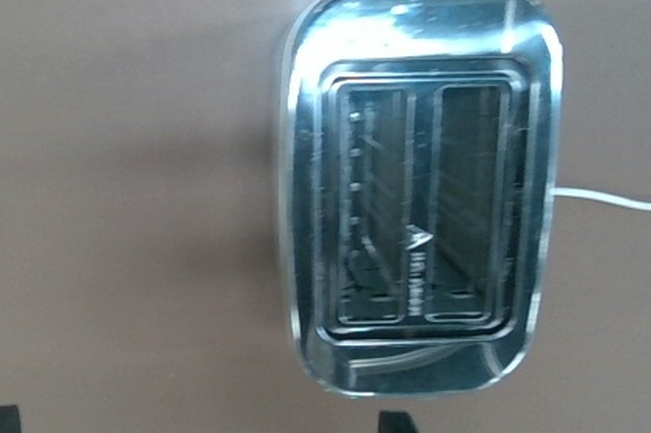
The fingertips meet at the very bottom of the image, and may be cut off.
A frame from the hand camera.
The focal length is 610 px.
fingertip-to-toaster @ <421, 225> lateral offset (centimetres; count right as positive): 12
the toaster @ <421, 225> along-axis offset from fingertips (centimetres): 19
